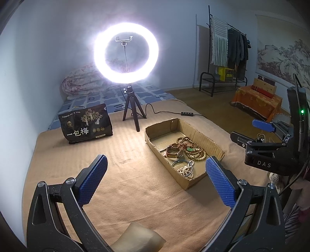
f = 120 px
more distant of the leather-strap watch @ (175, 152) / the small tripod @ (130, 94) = The small tripod.
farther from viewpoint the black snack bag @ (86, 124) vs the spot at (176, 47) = The spot at (176, 47).
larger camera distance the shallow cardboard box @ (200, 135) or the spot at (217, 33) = The spot at (217, 33).
